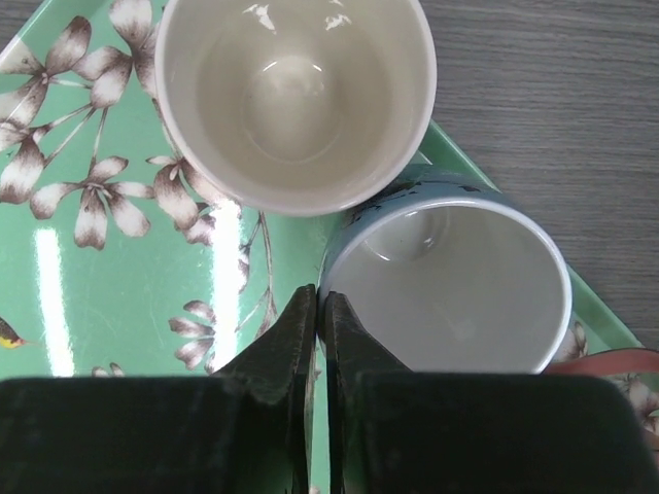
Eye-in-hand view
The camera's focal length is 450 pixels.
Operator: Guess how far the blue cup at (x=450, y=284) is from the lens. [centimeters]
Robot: 19.1 centimeters
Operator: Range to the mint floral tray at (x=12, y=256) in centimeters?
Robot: 23.1 centimeters
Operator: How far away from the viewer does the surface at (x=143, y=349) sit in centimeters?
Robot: 24.6 centimeters
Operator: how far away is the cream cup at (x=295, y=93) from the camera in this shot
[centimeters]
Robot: 22.0 centimeters
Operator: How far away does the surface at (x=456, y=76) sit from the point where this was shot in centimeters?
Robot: 23.7 centimeters
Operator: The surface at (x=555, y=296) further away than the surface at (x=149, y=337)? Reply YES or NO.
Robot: NO
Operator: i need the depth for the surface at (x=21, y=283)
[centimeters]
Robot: 23.4 centimeters
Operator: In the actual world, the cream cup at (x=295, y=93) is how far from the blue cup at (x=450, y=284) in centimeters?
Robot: 11.9 centimeters
